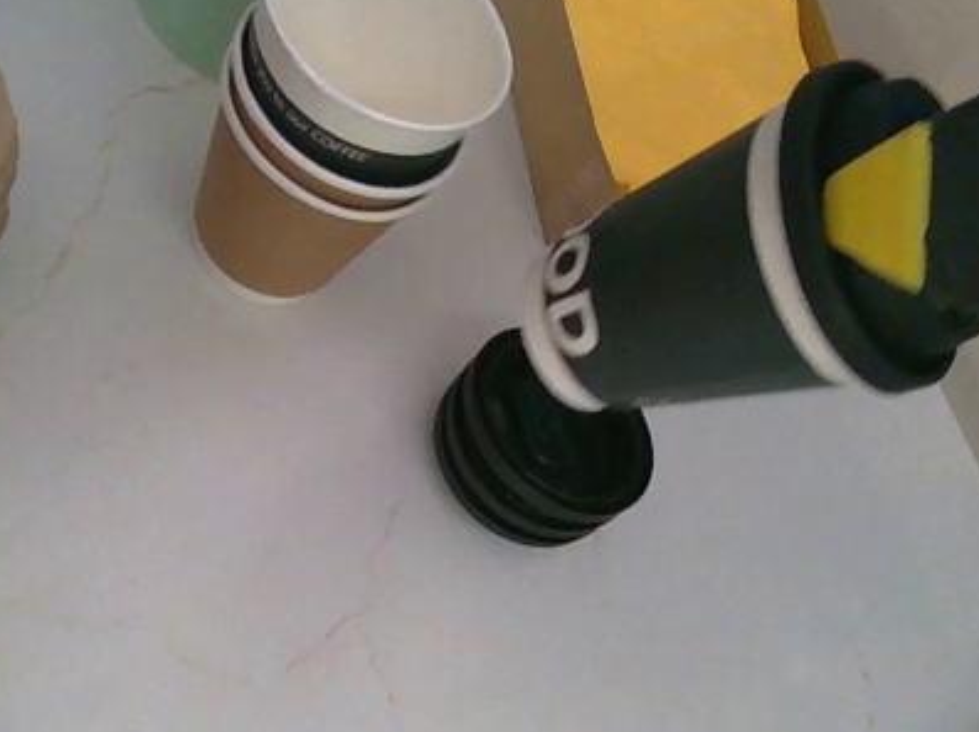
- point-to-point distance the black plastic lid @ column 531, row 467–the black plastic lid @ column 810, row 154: 7.1 inches
